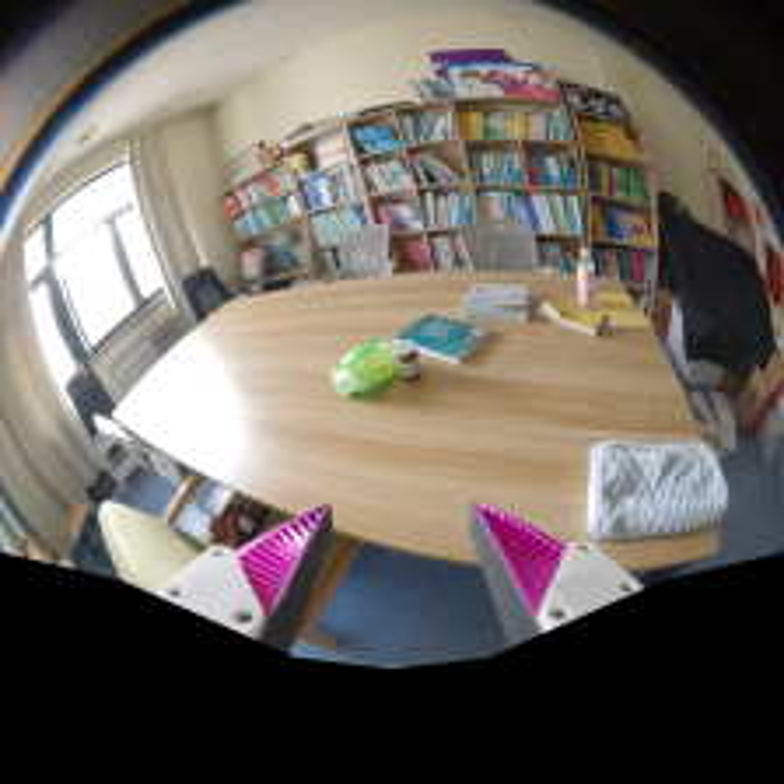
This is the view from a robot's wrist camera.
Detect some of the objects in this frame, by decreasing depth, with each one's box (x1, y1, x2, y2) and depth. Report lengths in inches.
wooden bookshelf: [220, 161, 312, 287], 98.0 in
gray chair: [332, 224, 392, 280], 87.6 in
gray chair: [458, 217, 539, 273], 60.3 in
teal book: [396, 315, 490, 364], 34.8 in
yellow book: [539, 298, 606, 336], 32.4 in
yellow book: [595, 290, 654, 332], 32.3 in
white bottle: [578, 248, 595, 308], 31.4 in
green plastic bag: [329, 340, 399, 396], 29.8 in
small brown bottle: [396, 340, 420, 382], 28.6 in

